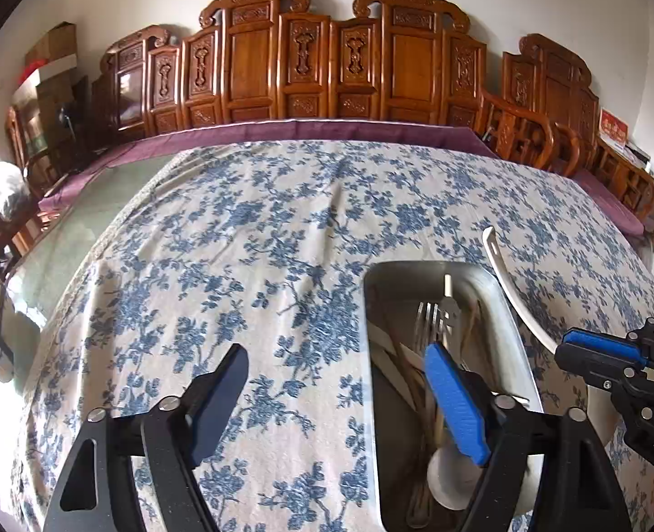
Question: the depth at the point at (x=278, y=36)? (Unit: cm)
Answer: 89.6cm.

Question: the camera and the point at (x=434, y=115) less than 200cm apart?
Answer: Yes.

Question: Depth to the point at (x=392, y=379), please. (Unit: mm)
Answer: 203mm.

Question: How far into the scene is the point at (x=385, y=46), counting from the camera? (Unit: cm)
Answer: 90.0cm.

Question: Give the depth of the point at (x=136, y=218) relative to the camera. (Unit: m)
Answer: 0.382m.

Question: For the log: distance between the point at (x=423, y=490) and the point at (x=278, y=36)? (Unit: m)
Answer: 1.409m.

